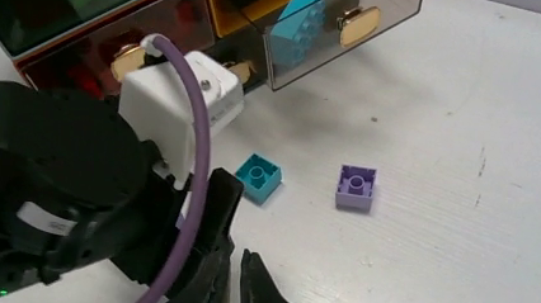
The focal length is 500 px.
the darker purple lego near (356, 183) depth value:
44.4 cm
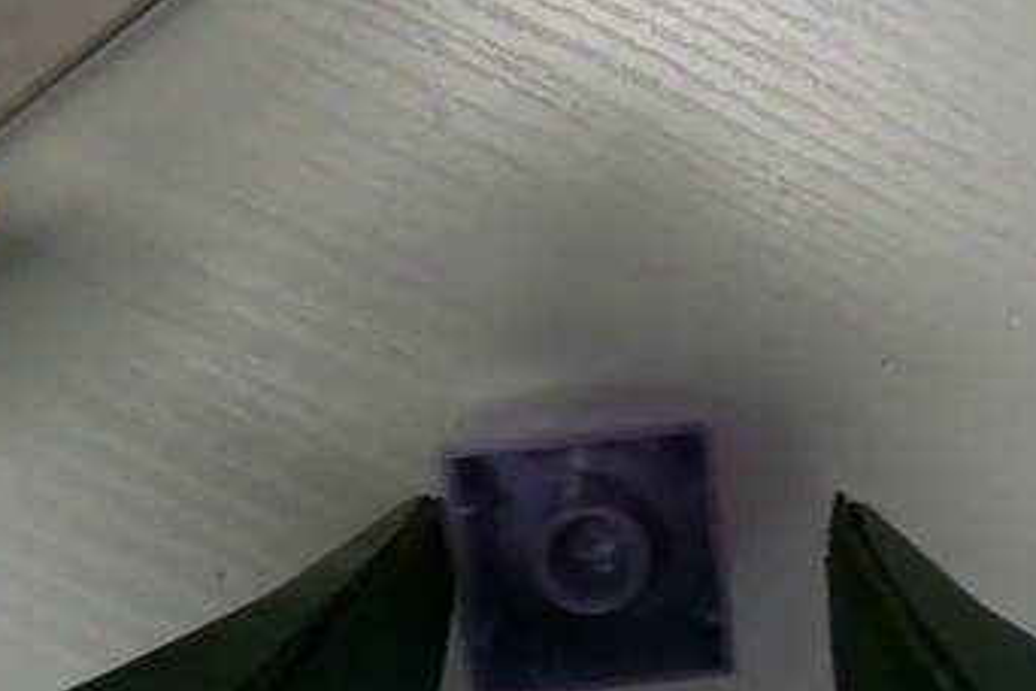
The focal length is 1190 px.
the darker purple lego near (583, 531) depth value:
14.1 cm
